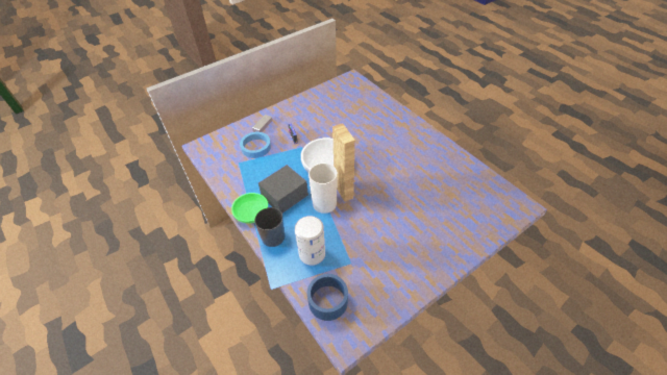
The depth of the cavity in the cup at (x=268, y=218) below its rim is 8 cm.
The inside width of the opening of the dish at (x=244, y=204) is 9 cm.
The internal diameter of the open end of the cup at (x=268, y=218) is 7 cm.
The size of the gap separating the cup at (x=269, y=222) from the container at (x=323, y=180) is 10 cm.
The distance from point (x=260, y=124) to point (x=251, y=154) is 14 cm.
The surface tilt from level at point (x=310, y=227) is 0°.
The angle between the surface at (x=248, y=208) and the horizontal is 0°.
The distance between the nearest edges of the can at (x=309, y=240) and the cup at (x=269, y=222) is 5 cm.
